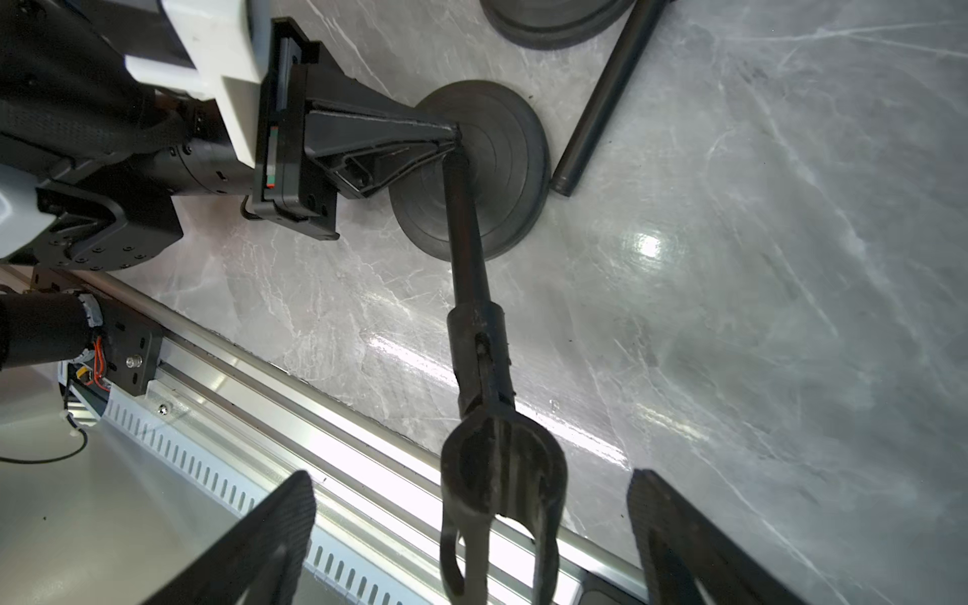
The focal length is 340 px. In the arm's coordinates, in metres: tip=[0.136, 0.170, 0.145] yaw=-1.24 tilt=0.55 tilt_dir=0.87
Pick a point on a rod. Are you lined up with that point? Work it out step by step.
Rod: pixel (583, 143)
Spot straight below the gripper: (476, 489)
Error right in the image ≈ 0.027 m
Error up in the image ≈ 0.135 m
Image right, in the arm's axes = (cos(yaw), sin(yaw)) = (cos(-1.24), sin(-1.24)) = (0.325, -0.946)
Image up, in the arm's axes = (-sin(yaw), cos(yaw)) = (0.946, 0.325)
Move = error right × image right + error up × image up = 0.027 × (0.325, -0.946) + 0.135 × (0.946, 0.325) = (0.136, 0.018) m
New position = tip + move = (0.136, 0.170) + (0.136, 0.018) = (0.272, 0.188) m
Distance to move = √(0.136² + 0.018²) = 0.137 m
Lined up (within 0.02 m)? 0.137 ≥ 0.02, so no
